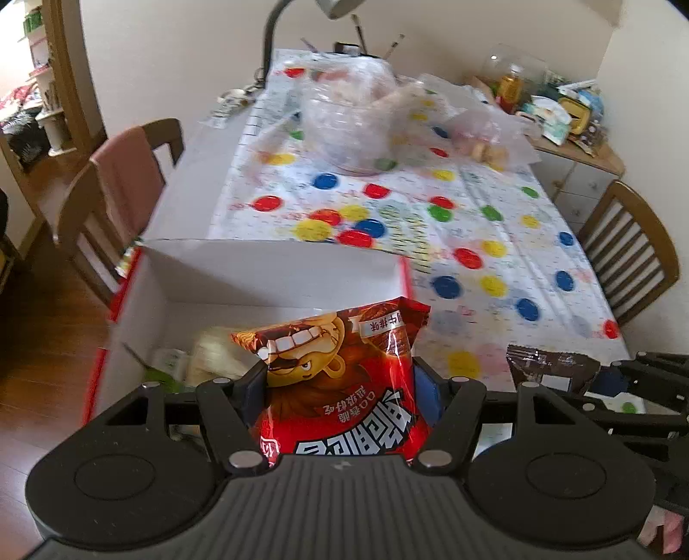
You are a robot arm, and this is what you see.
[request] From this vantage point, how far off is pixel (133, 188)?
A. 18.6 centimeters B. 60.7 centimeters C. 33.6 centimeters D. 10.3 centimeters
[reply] B. 60.7 centimeters
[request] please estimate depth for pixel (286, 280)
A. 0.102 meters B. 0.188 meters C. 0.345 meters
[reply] C. 0.345 meters
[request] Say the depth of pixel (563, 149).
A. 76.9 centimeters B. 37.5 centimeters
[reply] A. 76.9 centimeters
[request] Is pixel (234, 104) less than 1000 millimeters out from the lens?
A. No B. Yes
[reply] B. Yes
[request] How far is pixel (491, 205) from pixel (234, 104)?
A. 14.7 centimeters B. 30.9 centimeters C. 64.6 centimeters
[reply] C. 64.6 centimeters
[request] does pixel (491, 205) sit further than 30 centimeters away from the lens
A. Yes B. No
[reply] A. Yes
